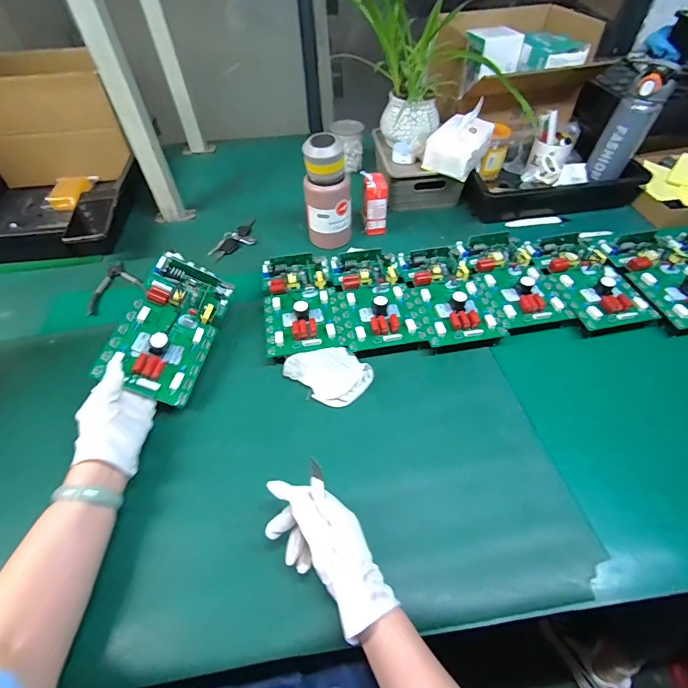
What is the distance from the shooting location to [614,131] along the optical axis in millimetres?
771

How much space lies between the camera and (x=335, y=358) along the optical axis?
58.5 cm

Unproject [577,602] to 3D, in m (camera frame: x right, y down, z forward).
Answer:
(0.245, 0.272, 0.406)

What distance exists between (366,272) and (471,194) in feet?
1.216

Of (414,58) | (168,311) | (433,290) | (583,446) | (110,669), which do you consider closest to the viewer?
(110,669)

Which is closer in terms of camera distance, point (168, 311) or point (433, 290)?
point (168, 311)

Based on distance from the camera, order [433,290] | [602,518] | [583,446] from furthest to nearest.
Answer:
[433,290] → [583,446] → [602,518]

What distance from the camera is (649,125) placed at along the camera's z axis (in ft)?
2.462

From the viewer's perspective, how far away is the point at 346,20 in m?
2.049

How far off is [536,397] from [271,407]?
407 millimetres

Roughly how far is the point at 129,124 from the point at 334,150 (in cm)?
40.1

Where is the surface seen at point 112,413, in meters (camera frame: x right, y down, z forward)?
(-0.282, 0.085, 0.470)

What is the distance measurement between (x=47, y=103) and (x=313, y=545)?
1.060m

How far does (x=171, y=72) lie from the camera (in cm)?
97.4

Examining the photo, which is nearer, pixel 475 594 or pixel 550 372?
pixel 475 594

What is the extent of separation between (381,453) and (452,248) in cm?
39.1

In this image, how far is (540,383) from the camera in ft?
1.999

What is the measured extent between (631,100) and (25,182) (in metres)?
1.341

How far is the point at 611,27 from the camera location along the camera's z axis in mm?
1038

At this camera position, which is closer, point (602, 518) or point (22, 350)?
point (602, 518)

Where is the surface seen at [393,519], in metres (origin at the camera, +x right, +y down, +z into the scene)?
(0.066, 0.232, 0.511)

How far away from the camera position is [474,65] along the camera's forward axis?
3.107ft

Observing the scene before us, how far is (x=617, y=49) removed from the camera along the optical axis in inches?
41.28
